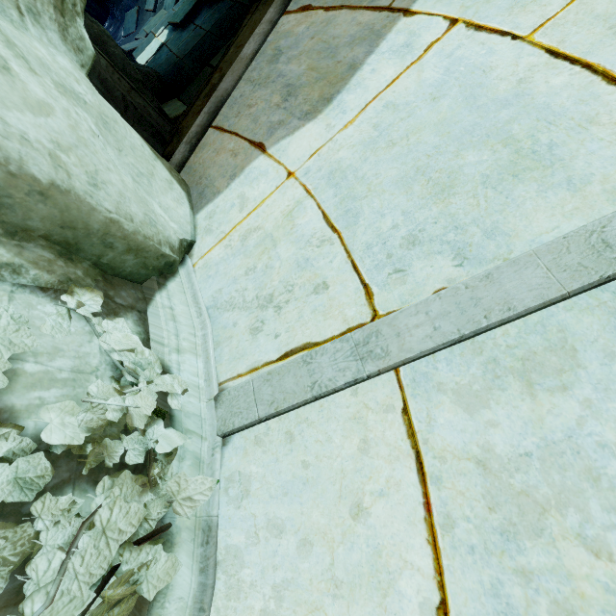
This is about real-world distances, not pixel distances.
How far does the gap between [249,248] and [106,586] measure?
1.78 metres

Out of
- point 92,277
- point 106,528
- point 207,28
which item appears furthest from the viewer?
point 207,28

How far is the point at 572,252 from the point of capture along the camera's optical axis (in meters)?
1.21

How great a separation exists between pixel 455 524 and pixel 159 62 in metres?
9.78

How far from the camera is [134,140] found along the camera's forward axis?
2.19 m

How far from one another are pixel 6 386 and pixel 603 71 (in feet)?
9.62

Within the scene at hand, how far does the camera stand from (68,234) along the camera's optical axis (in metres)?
1.58

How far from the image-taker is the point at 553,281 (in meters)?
1.20

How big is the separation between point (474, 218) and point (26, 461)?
2.07 m

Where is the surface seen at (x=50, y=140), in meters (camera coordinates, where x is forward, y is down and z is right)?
(1.42, -0.77, -1.18)

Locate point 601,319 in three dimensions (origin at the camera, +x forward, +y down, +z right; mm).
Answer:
(1127, 40, 1072)

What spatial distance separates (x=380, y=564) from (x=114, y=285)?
2011 mm

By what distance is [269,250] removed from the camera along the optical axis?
2.02 metres

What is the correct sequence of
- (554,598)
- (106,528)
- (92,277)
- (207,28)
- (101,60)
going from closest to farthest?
(554,598), (106,528), (92,277), (101,60), (207,28)

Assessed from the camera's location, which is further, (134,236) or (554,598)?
(134,236)

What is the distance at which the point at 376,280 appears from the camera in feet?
5.22

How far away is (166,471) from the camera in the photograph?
148 centimetres

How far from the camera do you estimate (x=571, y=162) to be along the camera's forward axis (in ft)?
4.49

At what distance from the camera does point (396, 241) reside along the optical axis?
1.62 m

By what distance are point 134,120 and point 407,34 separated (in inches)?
138

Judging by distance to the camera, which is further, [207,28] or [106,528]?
[207,28]

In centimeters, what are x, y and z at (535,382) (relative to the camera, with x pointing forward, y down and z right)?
(115, 28, 85)
